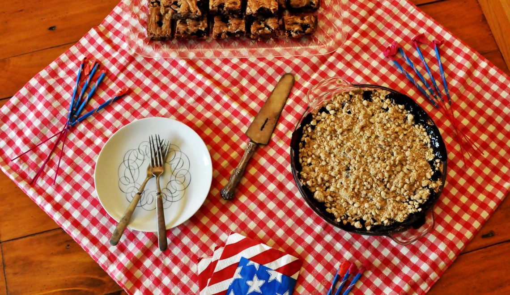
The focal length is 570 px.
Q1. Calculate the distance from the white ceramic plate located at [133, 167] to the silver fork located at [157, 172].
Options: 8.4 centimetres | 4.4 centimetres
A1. 4.4 centimetres

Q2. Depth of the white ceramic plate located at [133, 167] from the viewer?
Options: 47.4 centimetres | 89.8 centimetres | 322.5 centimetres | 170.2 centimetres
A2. 89.8 centimetres

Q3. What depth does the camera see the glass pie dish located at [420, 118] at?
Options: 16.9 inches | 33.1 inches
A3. 33.1 inches

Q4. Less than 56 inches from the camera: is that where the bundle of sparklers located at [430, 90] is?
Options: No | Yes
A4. Yes

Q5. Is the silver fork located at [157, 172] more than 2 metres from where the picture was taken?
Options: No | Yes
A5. No

